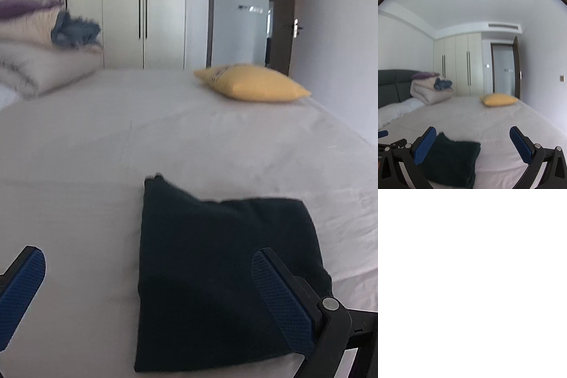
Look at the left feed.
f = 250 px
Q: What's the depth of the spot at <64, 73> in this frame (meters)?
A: 1.055
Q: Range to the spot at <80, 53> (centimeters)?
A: 113.4
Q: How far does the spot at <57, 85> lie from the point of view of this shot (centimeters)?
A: 104.2
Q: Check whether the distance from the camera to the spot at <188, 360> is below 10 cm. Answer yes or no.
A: No
